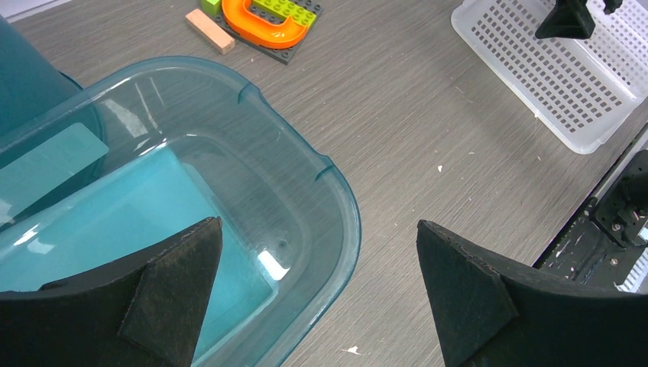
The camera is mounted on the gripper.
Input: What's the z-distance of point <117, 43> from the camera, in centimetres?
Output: Close to 45.3 cm.
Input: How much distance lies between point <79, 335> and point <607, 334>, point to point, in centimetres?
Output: approx 9.3 cm
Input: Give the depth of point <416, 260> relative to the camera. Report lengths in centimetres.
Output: 44.0 cm, roughly.
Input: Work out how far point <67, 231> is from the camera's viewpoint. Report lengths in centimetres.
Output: It's 29.1 cm away.
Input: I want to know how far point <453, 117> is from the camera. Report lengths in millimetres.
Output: It's roughly 527 mm from the lens.
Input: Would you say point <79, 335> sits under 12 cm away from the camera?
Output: Yep.
